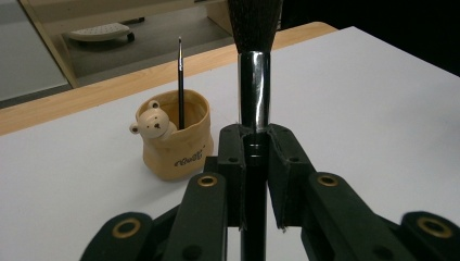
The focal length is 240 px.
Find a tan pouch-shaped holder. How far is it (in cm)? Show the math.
Pixel: (176, 151)
Edge pixels: (144, 146), (210, 119)
Apparent span = sqrt((210 - 144)^2 + (146 - 119)^2) = 71 px
Real span ≈ 7.6 cm
Distance from the camera = focal length * real span / apparent span = 240 * 7.6 / 71 = 25.7 cm
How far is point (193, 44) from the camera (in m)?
1.745
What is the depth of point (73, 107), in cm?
39.0
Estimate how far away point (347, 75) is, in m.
0.434
